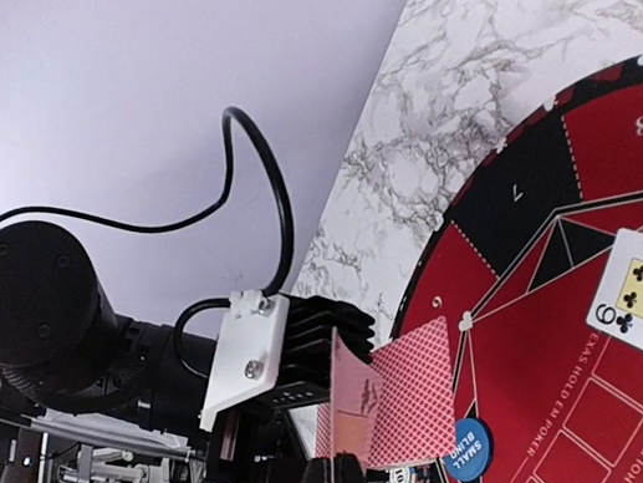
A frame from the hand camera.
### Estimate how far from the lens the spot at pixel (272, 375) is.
I'd estimate 142mm.

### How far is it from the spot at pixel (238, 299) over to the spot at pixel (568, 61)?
approx 315mm

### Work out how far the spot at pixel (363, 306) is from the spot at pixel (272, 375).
The distance is about 350mm.

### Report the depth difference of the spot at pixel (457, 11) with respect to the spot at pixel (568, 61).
177mm, approximately.

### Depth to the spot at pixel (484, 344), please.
Close to 303mm.

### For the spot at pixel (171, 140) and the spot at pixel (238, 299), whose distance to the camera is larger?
The spot at pixel (171, 140) is the farther one.

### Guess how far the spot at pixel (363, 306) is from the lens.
Maybe 485mm.

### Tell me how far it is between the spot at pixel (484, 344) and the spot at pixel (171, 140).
Estimated: 526mm.

